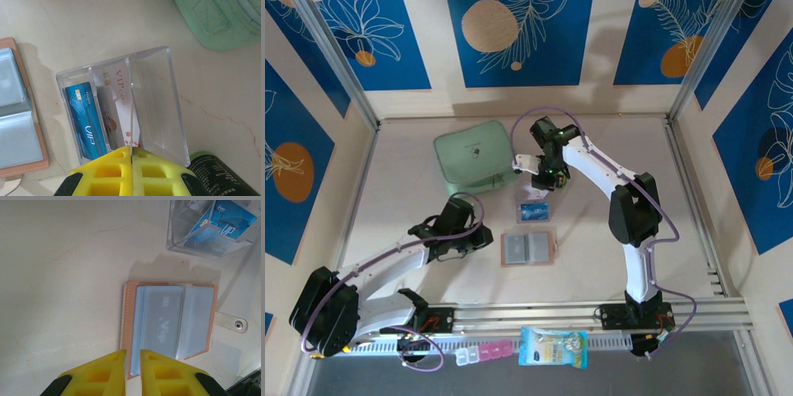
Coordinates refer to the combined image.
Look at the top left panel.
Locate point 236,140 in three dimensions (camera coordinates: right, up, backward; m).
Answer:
(0.133, -0.053, -0.197)

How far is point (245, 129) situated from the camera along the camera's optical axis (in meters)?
0.196

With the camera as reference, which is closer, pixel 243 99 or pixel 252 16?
pixel 252 16

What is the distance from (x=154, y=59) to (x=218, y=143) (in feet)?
0.427

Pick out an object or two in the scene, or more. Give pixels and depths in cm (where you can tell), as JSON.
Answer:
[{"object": "white card", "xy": [116, 106], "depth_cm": 14.9}, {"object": "blue card", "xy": [87, 122], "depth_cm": 16.4}, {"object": "clear box", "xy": [159, 102]}]

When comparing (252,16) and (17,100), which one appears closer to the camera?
(252,16)

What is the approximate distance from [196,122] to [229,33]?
0.343 feet

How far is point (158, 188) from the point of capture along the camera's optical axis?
0.192ft

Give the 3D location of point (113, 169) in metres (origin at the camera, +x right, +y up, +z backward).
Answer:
(-0.007, -0.032, -0.071)

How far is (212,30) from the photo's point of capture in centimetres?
14.4

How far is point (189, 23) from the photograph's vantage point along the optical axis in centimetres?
17.1

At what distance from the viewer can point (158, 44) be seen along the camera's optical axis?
7.20 inches

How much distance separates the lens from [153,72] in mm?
186

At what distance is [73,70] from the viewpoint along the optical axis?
0.180 meters

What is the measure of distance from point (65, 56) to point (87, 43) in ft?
0.098

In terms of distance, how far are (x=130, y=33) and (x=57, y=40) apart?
0.273ft

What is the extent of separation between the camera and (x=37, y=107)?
19.2 centimetres

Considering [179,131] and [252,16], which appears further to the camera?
[179,131]
